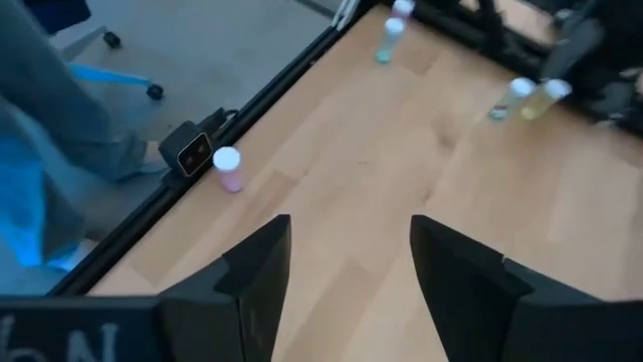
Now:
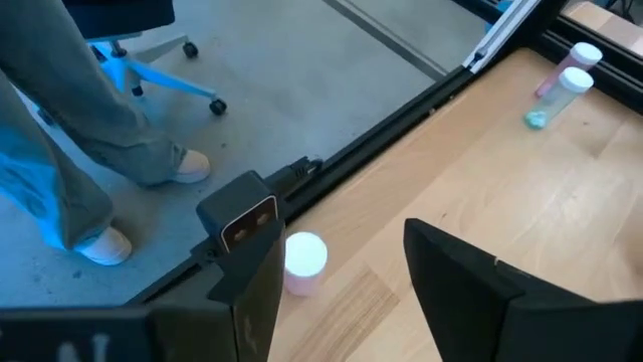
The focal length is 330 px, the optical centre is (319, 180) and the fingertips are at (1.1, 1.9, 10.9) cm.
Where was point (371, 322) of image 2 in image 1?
[282, 195]
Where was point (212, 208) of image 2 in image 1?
[171, 148]
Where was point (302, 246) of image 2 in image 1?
[225, 154]
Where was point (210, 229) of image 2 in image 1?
[171, 160]
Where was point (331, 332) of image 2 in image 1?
[257, 208]
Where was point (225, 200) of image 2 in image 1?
[175, 140]
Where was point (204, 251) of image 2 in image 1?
[170, 180]
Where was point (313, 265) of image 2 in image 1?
[233, 163]
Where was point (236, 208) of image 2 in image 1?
[184, 144]
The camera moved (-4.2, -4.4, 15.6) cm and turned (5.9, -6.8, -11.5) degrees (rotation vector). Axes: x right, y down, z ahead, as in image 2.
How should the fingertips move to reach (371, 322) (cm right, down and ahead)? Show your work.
Same point in image 1: (282, 195)
Lens distortion: small
Corrected for the turn = (282, 195) rotated by (-5.9, 6.8, 11.5) degrees = (315, 225)
Parallax in y = 225 - 322 = -97 px
Pixels from centre = 225 - 180 = 45 px
Depth = (focal length * move down - pixels from centre * move ahead) / parallax = (330 * (-4.4) - 45 * 15.6) / (-97) = (-1452 - 702) / (-97) = -2154 / (-97) = 22.2 cm
Right of the camera = (x - centre x) * depth / focal length = (371 - 319) * 22.2 / 330 = 3.5 cm
Down from the camera = (y - centre y) * depth / focal length = (322 - 180) * 22.2 / 330 = 9.6 cm
From the fingertips = (right, down, depth) - fingertips = (3.5, 9.6, 22.2) - (1.1, 1.9, 10.9) = (2.4, 7.7, 11.3) cm
If I closed now, would that point be between the fingertips? no
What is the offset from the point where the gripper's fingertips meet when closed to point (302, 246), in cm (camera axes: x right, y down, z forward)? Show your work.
Same point in image 1: (225, 154)
Lens distortion: small
Corrected for the turn = (225, 154) rotated by (-5.9, 6.8, 11.5) degrees = (270, 174)
Parallax in y = 174 - 246 = -72 px
Pixels from centre = 174 - 180 = -6 px
Depth = (focal length * move down - pixels from centre * move ahead) / parallax = (330 * (-4.4) - (-6) * 15.6) / (-72) = (-1452 - (-93.6)) / (-72) = -1358.4 / (-72) = 18.9 cm
Right of the camera = (x - centre x) * depth / focal length = (302 - 319) * 18.9 / 330 = -1.0 cm
Down from the camera = (y - centre y) * depth / focal length = (246 - 180) * 18.9 / 330 = 3.8 cm
From the fingertips = (right, down, depth) - fingertips = (-1.0, 3.8, 18.9) - (1.1, 1.9, 10.9) = (-2.1, 1.9, 8.0) cm
If I closed now, would that point be between the fingertips? no
